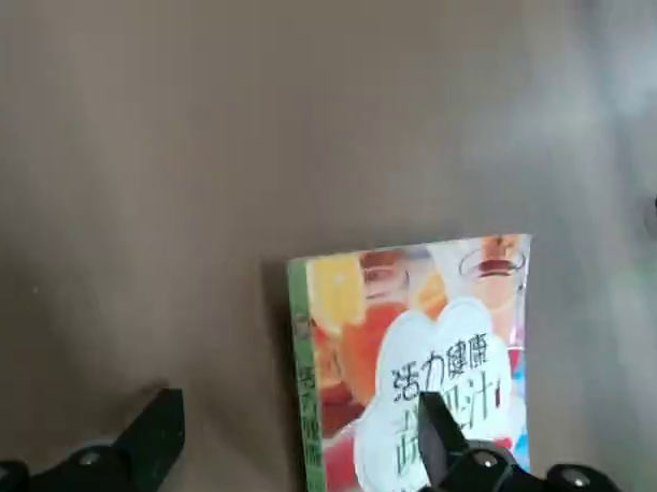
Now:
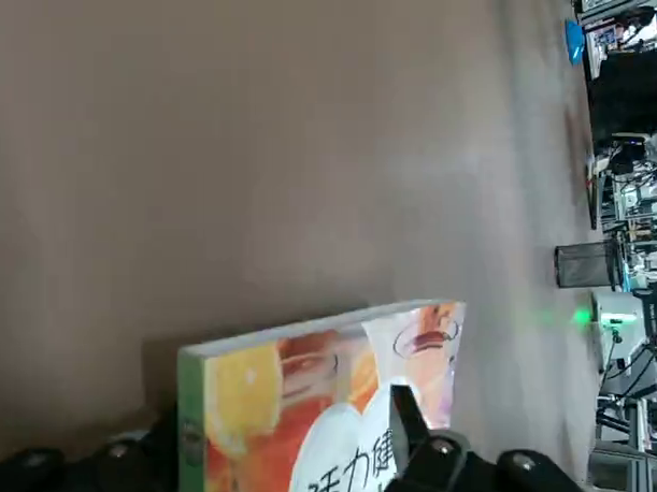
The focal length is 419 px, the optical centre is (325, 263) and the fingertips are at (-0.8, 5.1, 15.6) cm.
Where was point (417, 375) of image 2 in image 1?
[485, 298]
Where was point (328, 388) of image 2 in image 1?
[402, 297]
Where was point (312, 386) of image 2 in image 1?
[388, 293]
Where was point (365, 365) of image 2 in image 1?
[433, 282]
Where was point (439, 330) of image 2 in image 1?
[504, 259]
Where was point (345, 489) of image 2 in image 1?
[424, 382]
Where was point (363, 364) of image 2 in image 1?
[432, 281]
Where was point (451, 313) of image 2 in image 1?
[515, 243]
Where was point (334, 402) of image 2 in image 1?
[409, 309]
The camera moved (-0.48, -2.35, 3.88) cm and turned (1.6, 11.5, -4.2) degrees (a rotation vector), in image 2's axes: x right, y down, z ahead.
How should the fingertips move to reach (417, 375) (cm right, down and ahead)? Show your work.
In image 1: (485, 298)
Lens distortion: small
Without the rotation = (485, 298) rotated by (-1.6, -11.5, 4.2) degrees = (392, 316)
Disparity in y = 316 - 375 = -59 px
Pixels from centre = 316 - 263 = 53 px
Depth = (focal length · move down - pixels from centre · move ahead) / disparity = (419 · (-2.35) - 53 · 3.88) / (-59) = (-984.65 - 205.64) / (-59) = -1190.29 / (-59) = 20.2 cm
Right of the camera = (x - centre x) · depth / focal length = (417 - 325) · 20.2 / 419 = 4.4 cm
Down from the camera = (y - centre y) · depth / focal length = (375 - 263) · 20.2 / 419 = 5.4 cm
From the fingertips = (right, down, depth) - fingertips = (4.4, 5.4, 20.2) - (-0.8, 5.1, 15.6) = (5.2, 0.3, 4.6) cm
Would closing now pinch that exact spot? no
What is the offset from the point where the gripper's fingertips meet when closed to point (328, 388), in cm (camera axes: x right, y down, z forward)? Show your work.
In image 1: (402, 297)
Lens distortion: small
Without the rotation = (402, 297) rotated by (-1.6, -11.5, 4.2) degrees = (314, 311)
Disparity in y = 311 - 388 = -77 px
Pixels from centre = 311 - 263 = 48 px
Depth = (focal length · move down - pixels from centre · move ahead) / disparity = (419 · (-2.35) - 48 · 3.88) / (-77) = (-984.65 - 186.24) / (-77) = -1170.89 / (-77) = 15.2 cm
Right of the camera = (x - centre x) · depth / focal length = (328 - 325) · 15.2 / 419 = 0.1 cm
Down from the camera = (y - centre y) · depth / focal length = (388 - 263) · 15.2 / 419 = 4.5 cm
From the fingertips = (right, down, depth) - fingertips = (0.1, 4.5, 15.2) - (-0.8, 5.1, 15.6) = (0.9, -0.6, -0.4) cm
Would closing now pinch that exact spot? yes
